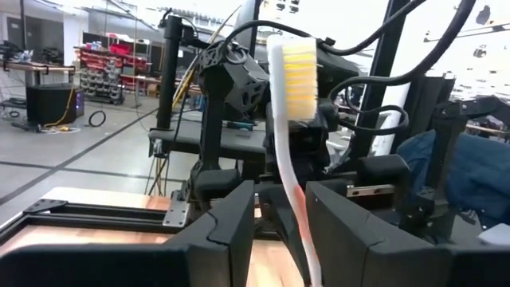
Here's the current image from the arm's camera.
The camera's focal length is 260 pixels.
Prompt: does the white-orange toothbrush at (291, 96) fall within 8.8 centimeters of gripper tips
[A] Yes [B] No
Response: [A] Yes

